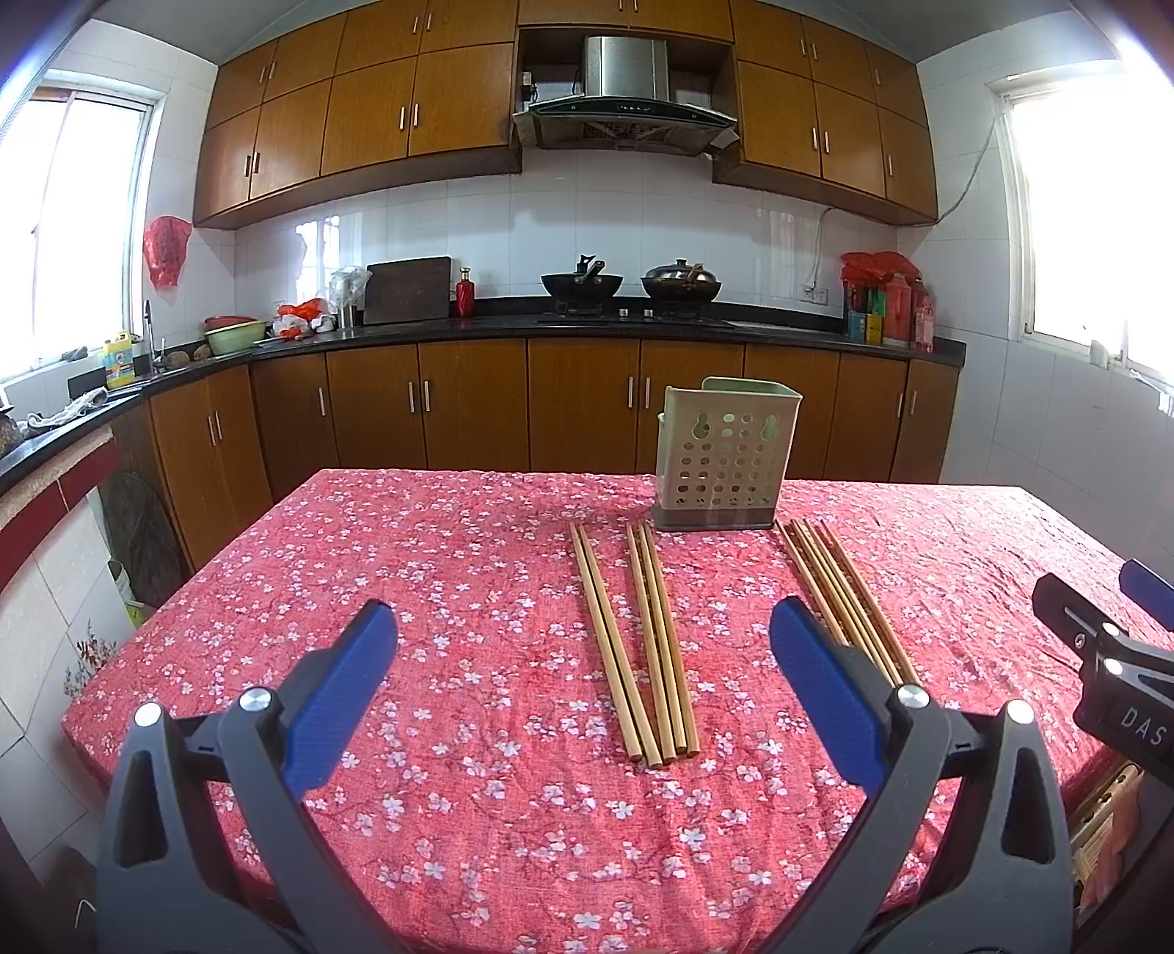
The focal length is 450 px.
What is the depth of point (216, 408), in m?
1.205
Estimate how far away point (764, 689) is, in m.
0.247
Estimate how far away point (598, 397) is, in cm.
152.0
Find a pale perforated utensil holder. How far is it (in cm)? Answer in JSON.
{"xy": [723, 448], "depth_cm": 41.0}
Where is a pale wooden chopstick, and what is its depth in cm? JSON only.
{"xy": [646, 733], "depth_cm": 21.6}
